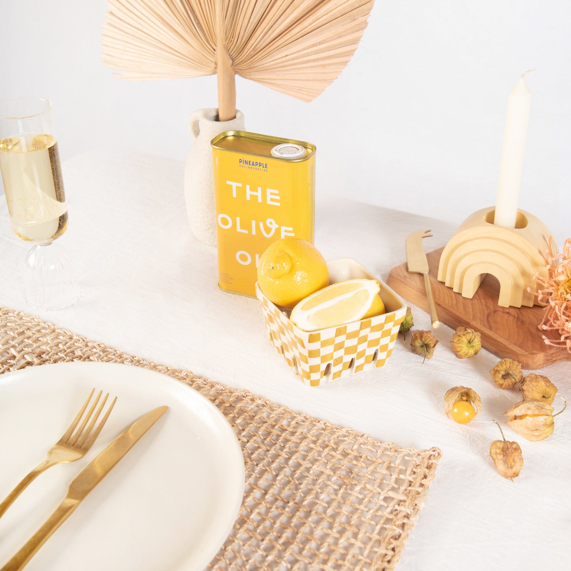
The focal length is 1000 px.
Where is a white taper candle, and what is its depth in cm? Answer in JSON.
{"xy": [512, 155], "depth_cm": 105.1}
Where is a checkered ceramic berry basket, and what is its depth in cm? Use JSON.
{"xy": [335, 340], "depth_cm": 97.4}
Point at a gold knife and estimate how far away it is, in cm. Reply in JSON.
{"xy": [421, 268], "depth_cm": 115.4}
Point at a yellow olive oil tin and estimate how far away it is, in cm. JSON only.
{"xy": [259, 200], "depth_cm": 109.8}
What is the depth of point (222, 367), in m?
1.040
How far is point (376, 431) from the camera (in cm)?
95.8
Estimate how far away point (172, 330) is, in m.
1.093
